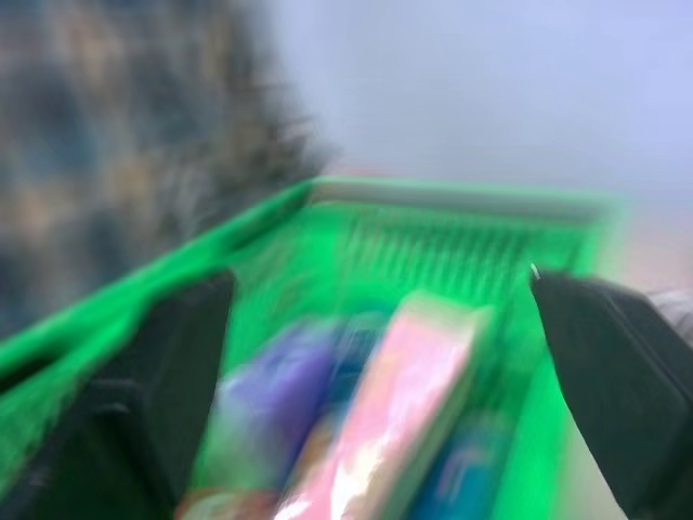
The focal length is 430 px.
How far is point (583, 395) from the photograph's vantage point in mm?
81

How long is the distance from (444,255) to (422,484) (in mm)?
158

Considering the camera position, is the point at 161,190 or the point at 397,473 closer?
the point at 397,473

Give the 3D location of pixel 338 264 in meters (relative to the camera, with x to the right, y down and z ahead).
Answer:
(-0.007, 0.004, 0.339)

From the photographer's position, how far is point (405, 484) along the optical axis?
0.175 meters

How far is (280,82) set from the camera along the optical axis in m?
0.763

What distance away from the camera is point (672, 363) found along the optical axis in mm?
61

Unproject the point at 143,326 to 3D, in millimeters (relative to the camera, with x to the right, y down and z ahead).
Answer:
(-35, 11, 72)

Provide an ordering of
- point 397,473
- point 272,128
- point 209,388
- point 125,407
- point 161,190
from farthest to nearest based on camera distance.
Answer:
point 272,128 > point 161,190 > point 397,473 > point 209,388 > point 125,407

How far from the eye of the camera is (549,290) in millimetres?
96

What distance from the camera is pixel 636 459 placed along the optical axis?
2.56 inches

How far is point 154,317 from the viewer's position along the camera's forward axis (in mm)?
74

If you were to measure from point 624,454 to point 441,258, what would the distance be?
24.3 cm

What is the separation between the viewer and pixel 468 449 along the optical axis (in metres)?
0.216

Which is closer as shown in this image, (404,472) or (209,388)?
(209,388)

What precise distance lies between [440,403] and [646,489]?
129mm

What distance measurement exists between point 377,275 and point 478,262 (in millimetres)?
76

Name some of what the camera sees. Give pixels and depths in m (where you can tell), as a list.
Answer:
- long pink carton (406, 412): 0.186 m
- basket (455, 218)
